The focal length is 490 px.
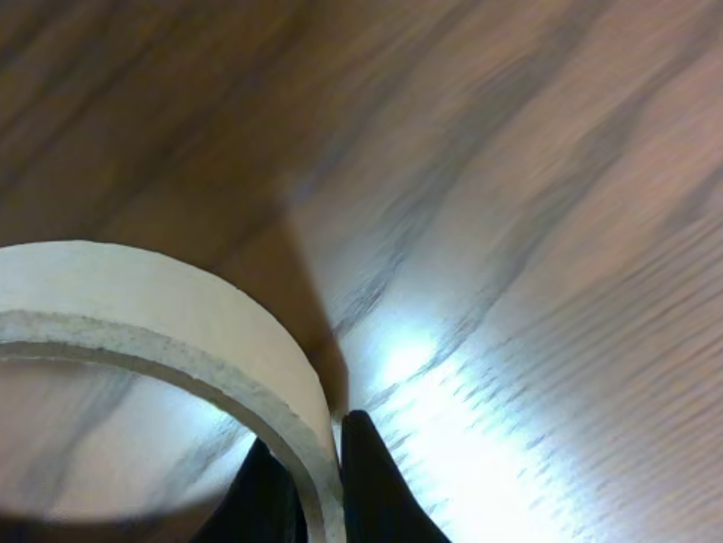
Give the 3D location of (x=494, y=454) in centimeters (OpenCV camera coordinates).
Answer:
(3.1, 4.2, 11.5)

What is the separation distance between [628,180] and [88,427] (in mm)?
111

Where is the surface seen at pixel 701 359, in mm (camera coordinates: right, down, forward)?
(77, 20, 116)

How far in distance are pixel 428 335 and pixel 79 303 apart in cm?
6.2

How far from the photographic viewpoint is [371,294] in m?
0.091

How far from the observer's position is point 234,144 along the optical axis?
7.5 cm

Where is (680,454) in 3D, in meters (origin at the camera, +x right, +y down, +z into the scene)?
(0.081, 0.047, 0.129)

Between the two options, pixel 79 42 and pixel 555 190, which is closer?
pixel 79 42

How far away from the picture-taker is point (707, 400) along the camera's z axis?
0.401 ft

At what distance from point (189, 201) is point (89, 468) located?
0.195ft

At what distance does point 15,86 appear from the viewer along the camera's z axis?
65 millimetres

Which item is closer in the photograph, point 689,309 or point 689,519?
point 689,309

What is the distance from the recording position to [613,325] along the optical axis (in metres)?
0.106

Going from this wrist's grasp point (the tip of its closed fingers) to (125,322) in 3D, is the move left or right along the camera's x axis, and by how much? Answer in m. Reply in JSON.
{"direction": "left", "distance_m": 0.022}

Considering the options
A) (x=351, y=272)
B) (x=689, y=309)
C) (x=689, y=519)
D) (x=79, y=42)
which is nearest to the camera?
(x=79, y=42)

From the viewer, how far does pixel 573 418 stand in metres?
0.115

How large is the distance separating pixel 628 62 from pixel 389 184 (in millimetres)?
44

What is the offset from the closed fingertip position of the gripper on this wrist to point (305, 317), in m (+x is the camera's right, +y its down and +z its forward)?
(-0.004, -0.026, -0.005)

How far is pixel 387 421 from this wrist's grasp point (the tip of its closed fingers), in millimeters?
16

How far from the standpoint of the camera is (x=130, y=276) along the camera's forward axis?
0.221ft

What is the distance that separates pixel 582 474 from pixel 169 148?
4.73 inches

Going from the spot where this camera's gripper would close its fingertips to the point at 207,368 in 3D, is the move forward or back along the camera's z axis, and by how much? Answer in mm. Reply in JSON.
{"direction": "back", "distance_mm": 32}

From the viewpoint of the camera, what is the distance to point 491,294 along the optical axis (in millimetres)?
96

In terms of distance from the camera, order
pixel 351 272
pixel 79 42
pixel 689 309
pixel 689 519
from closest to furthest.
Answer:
pixel 79 42 → pixel 351 272 → pixel 689 309 → pixel 689 519

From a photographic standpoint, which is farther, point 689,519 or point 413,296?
point 689,519

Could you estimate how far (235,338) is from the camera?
0.229ft

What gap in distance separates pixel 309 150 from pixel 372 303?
3.1 cm
